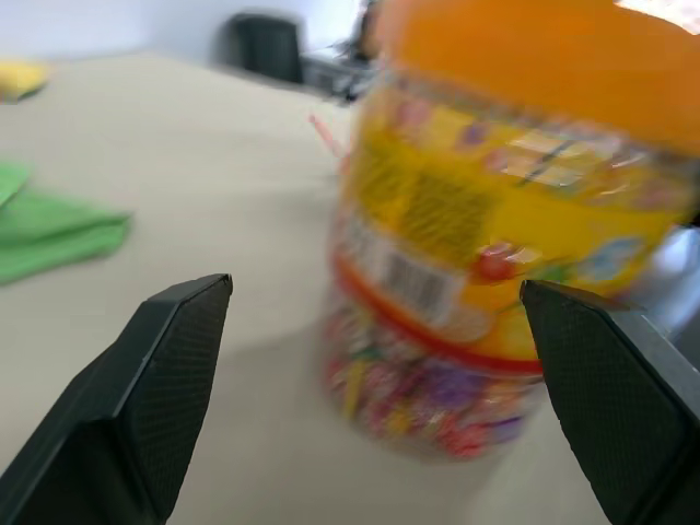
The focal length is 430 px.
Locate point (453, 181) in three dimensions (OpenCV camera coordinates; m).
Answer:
(0.032, -0.026, 0.133)

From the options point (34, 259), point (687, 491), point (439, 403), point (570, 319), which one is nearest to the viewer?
point (687, 491)

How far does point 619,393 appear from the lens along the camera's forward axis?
6.7 centimetres

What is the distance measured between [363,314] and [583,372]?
4.54 inches

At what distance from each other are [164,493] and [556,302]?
0.264 feet

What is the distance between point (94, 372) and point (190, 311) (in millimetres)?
19

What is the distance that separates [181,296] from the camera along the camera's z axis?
78 mm

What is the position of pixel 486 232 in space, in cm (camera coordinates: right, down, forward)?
(4.3, -1.0, 13.5)

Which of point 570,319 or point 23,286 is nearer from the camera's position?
point 570,319

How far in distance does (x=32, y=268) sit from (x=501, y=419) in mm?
279

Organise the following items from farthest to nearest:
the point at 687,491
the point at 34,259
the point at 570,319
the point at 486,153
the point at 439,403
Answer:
the point at 34,259, the point at 439,403, the point at 486,153, the point at 570,319, the point at 687,491

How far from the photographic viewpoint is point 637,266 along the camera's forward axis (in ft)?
0.451

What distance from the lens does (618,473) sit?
6.7 cm

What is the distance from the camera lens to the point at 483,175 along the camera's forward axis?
0.129 meters

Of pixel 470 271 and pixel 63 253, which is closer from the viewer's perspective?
pixel 470 271

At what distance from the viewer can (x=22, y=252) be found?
0.892ft

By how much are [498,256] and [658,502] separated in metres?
0.085

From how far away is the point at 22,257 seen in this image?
267 mm

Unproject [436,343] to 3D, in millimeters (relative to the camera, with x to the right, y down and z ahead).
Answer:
(33, 31, 166)

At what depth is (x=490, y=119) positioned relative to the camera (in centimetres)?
12.4

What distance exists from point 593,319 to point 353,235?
107 millimetres

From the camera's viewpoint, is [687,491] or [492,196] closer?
[687,491]

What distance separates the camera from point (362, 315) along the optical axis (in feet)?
0.613
